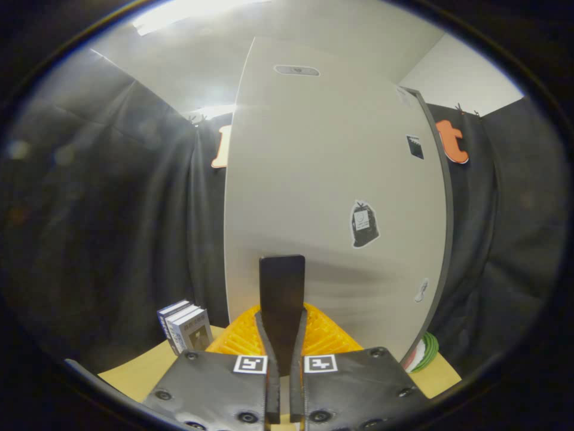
**Question:** What's the length of the vector from the spot at (211, 84) to the flat dark handle at (281, 287) (inches)?
**Answer:** 95.7

**Question:** The flat dark handle at (281, 287) and the spot at (449, 189): how much farther off is the second one (inches)?
**Answer:** 4.3

**Question:** Does the spot at (156, 224) appear closer to the camera than the spot at (194, 93) in this picture? Reply YES or NO.
**Answer:** YES

**Question:** What's the depth of the spot at (211, 84) in this frame (inches)?
**Answer:** 62.7

**Question:** The spot at (449, 189) to the spot at (156, 224), how far (inches)?
**Answer:** 40.9

**Question:** How far is the spot at (128, 284) from where the picture was taken (inches)?
**Answer:** 22.1

**Question:** Camera-to-spot at (258, 360) range (inches)?
**Answer:** 2.4

